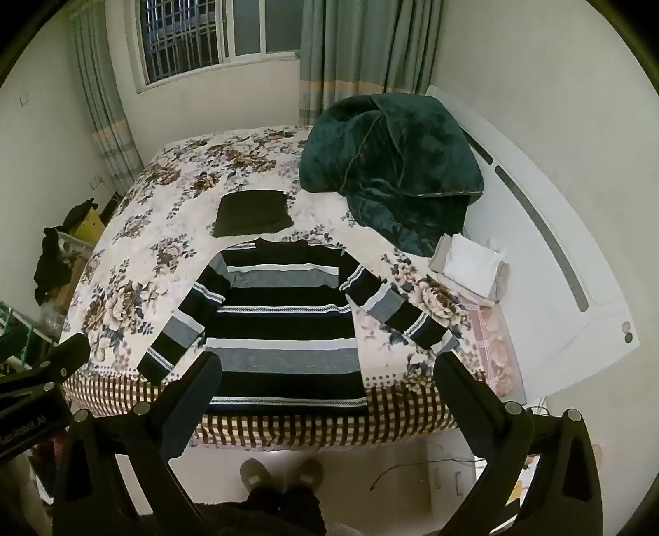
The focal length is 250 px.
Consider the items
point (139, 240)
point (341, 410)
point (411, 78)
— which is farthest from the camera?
point (411, 78)

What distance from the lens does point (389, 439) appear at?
0.686 m

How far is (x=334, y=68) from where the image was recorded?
1402 millimetres

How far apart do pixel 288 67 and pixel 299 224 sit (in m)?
1.468

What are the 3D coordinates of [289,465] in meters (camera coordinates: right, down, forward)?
(-0.267, 1.113, 1.228)

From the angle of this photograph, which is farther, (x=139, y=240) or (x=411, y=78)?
(x=411, y=78)

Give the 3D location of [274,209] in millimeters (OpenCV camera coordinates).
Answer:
(-267, -334, 1097)

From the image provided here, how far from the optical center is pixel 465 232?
1230 millimetres

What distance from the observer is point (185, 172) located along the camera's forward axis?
130.3 centimetres

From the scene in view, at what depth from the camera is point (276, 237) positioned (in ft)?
3.375

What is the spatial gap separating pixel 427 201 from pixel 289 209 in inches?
26.14

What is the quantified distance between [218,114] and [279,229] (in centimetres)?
154.4

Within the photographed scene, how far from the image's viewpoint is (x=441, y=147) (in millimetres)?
995

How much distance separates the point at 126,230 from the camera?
101.2cm

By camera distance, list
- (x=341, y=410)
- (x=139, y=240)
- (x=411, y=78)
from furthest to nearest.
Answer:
(x=411, y=78), (x=139, y=240), (x=341, y=410)

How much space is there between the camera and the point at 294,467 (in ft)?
4.017

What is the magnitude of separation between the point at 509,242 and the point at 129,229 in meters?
1.866

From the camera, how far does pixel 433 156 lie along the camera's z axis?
3.314ft

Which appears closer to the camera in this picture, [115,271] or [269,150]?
[115,271]

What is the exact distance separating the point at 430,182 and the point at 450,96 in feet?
2.537

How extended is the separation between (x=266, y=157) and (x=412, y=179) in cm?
89.6

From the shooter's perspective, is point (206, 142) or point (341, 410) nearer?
point (341, 410)

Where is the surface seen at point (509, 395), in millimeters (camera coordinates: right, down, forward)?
(701, 449, 749)
